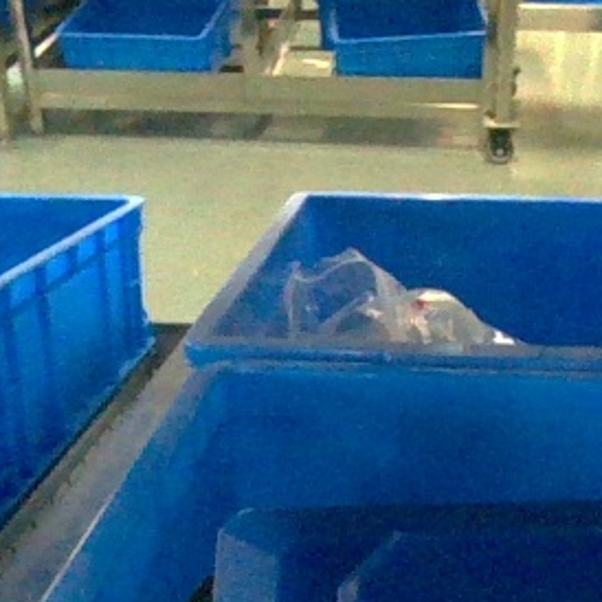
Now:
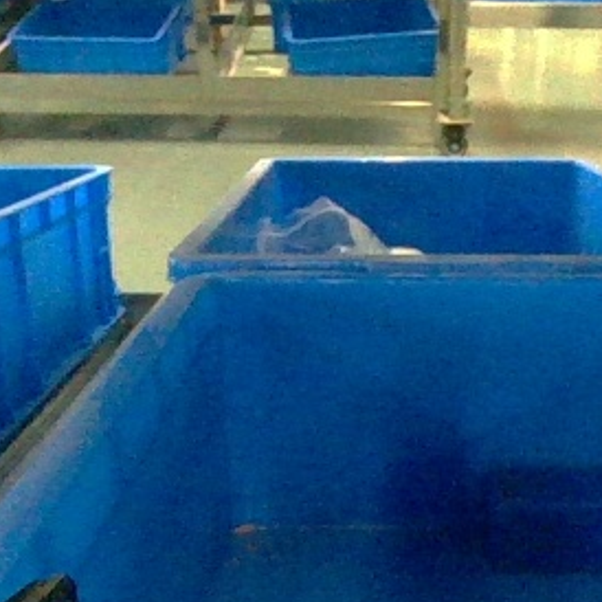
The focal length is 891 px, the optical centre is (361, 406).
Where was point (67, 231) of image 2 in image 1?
[95, 271]
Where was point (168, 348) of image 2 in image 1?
[173, 462]
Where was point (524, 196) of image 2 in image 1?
[561, 237]
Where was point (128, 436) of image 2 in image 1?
[123, 581]
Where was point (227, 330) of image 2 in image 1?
[241, 419]
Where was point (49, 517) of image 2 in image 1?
out of view
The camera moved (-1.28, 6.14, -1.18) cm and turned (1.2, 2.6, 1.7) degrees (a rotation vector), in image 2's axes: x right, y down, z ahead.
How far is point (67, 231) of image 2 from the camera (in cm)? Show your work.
Match in image 1: (95, 271)
Lens distortion: small
Without the rotation = (95, 271) rotated by (-1.2, -2.6, -1.7) degrees = (47, 297)
Shift in y = 297 - 231 = 66 px
Pixels from centre = 297 - 406 = -109 px
Depth = (focal length × move down - pixels from centre × move ahead) / shift = (891 × 6.14 - (-109) × (-1.18)) / 66 = (5470.74 - 128.62) / 66 = 5342.12 / 66 = 80.9 cm
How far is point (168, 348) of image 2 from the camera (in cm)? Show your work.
Match in image 1: (173, 462)
Lens distortion: small
Without the rotation = (173, 462) rotated by (-1.2, -2.6, -1.7) degrees = (132, 488)
Shift in y = 488 - 348 = 140 px
Pixels from centre = 488 - 406 = 82 px
Depth = (focal length × move down - pixels from centre × move ahead) / shift = (891 × 6.14 - 82 × (-1.18)) / 140 = (5470.74 - (-96.76)) / 140 = 5567.5 / 140 = 39.8 cm
